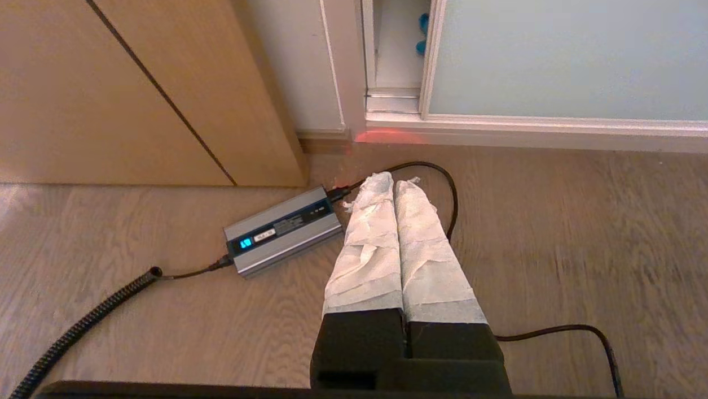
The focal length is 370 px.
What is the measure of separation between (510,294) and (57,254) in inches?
38.75

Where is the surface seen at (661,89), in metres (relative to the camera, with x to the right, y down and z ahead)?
(0.576, -0.205, 0.687)

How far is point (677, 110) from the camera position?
29.06 inches

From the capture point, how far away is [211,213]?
2.743ft

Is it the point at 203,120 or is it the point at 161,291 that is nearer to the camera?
the point at 203,120

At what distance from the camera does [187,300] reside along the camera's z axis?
75.9 centimetres

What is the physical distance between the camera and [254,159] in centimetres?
72.0

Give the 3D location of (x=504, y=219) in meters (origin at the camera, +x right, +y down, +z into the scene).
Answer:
(0.317, 0.042, 0.778)

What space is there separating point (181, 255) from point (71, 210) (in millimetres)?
318

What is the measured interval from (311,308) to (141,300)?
0.363m

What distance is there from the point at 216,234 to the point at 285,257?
17.7 cm

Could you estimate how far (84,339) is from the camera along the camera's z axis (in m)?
0.743

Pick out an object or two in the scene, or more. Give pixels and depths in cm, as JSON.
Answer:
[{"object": "wood floor", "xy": [586, 231], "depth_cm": 75.4}, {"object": "door", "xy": [557, 57], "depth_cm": 64.2}, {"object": "grey charger box", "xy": [284, 229], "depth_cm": 74.8}, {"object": "brown wooden side panel", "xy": [105, 91], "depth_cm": 54.7}]

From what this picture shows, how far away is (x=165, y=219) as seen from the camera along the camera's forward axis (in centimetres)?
84.0

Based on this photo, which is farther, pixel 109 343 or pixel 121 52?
pixel 109 343

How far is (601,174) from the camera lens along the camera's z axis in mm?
808

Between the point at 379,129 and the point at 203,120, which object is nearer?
the point at 203,120

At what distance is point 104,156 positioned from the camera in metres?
0.725
